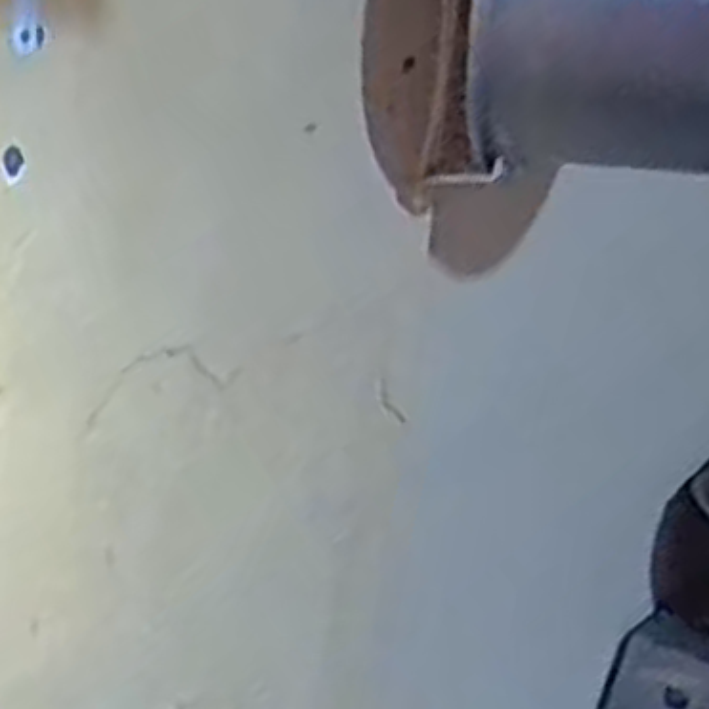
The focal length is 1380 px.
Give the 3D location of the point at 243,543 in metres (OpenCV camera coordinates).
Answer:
(-0.078, 0.133, 0.966)

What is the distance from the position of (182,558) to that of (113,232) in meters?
0.255

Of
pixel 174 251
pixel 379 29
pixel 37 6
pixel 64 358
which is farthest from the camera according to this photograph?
pixel 379 29

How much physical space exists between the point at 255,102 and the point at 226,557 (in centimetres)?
31.1

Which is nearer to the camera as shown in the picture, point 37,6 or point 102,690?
point 37,6

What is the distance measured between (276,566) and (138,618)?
138 millimetres

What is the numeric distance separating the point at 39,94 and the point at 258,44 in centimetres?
20.9

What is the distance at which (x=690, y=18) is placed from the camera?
87.0cm

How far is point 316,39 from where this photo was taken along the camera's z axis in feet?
2.994

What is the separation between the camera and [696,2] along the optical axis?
86.5 centimetres

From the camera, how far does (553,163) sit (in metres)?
1.173

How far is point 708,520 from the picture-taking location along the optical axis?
1.657 metres

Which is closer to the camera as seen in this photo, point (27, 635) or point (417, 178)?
point (27, 635)

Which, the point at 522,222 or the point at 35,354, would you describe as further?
the point at 522,222

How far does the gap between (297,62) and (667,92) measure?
0.256 meters

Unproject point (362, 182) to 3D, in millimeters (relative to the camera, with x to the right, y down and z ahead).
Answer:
(5, -124, 990)

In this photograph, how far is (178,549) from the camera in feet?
2.983

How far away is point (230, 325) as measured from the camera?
0.905m

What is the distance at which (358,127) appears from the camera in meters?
0.960

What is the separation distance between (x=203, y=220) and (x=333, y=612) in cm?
37.6

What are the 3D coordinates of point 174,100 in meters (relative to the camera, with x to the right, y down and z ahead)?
(-0.109, -0.155, 0.831)

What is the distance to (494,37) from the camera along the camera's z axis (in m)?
1.048

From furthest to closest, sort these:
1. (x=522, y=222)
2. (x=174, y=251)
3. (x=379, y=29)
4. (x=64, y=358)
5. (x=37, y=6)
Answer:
1. (x=522, y=222)
2. (x=379, y=29)
3. (x=174, y=251)
4. (x=64, y=358)
5. (x=37, y=6)
